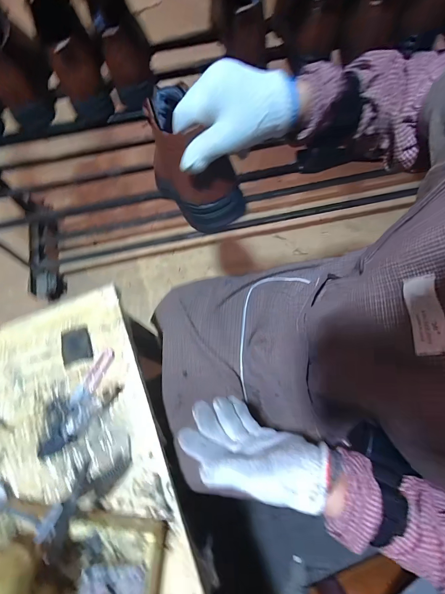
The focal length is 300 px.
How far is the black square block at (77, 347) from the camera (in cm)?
50.1
